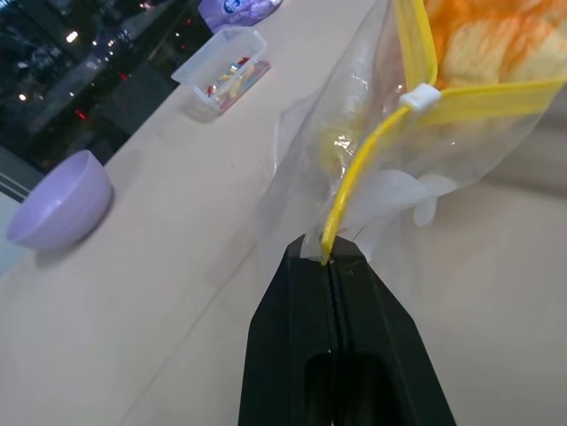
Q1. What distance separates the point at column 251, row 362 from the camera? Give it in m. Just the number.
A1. 0.061

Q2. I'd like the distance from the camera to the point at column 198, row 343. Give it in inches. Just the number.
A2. 8.5

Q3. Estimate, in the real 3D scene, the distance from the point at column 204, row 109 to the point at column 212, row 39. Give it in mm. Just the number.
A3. 137

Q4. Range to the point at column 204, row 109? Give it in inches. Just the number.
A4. 17.4

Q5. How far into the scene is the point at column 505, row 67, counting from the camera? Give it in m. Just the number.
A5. 0.107

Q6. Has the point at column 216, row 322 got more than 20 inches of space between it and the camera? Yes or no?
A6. No.

